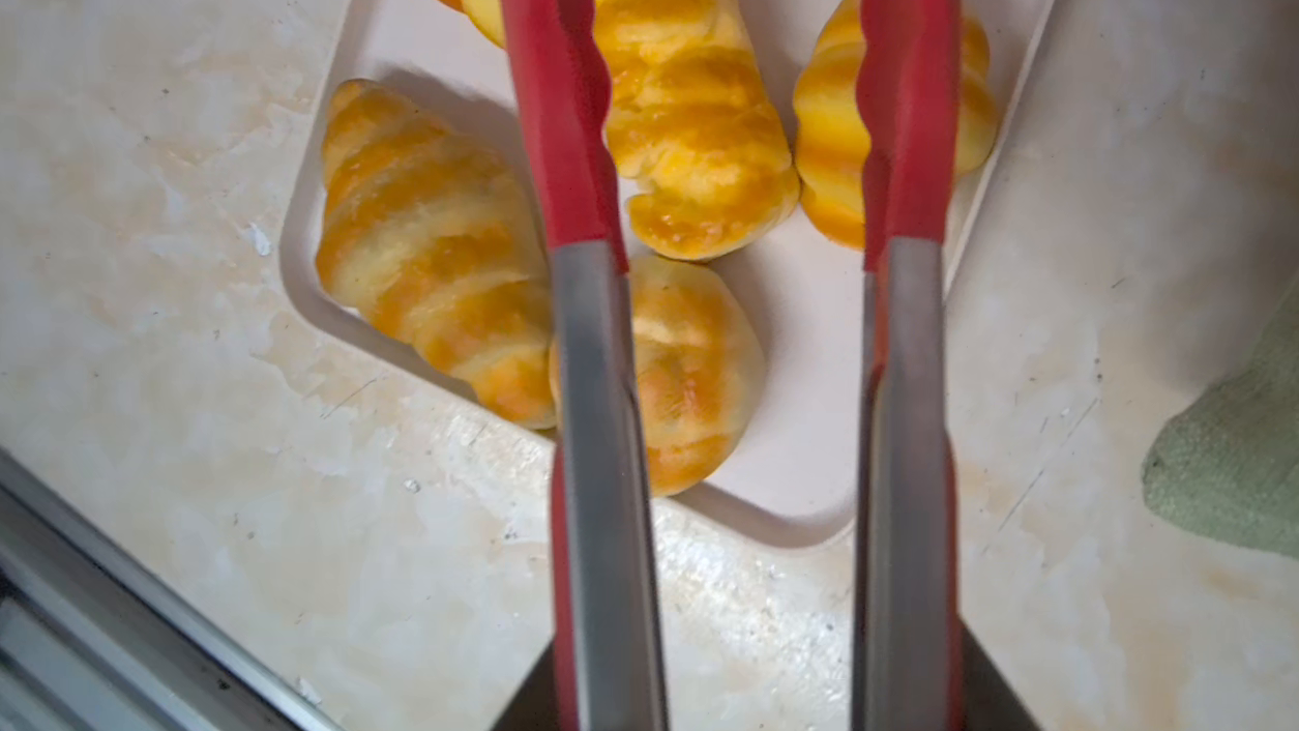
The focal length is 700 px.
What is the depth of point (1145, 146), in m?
0.250
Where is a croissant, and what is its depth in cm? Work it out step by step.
Pixel: (431, 257)
Edges: (388, 335), (506, 168)
Apparent span = sqrt((506 - 388)**2 + (335 - 168)**2) = 204 px
Actual span ~ 7.3 cm
Distance from the camera = focal length * actual span / apparent span = 700 * 7.3 / 204 = 25.0 cm
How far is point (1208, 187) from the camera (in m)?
0.246
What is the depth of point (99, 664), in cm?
33.0
